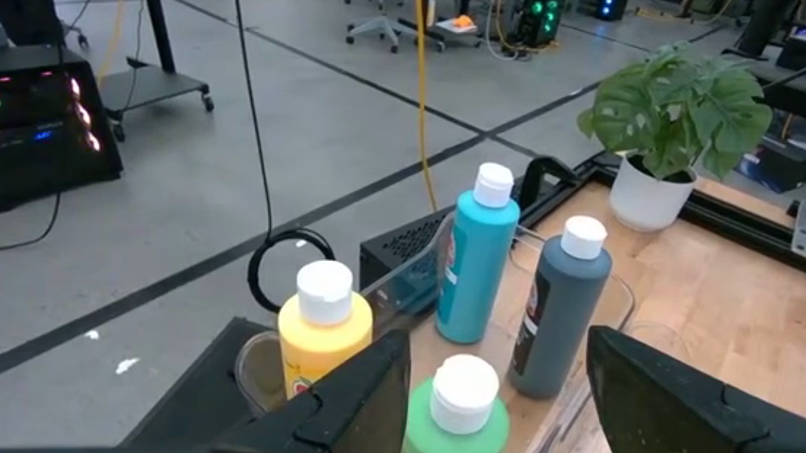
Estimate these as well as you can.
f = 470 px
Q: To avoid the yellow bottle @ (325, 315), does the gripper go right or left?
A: Right.
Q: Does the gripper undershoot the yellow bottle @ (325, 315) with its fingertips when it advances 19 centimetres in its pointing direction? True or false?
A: False.
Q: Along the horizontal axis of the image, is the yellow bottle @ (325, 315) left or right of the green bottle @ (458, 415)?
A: Left.
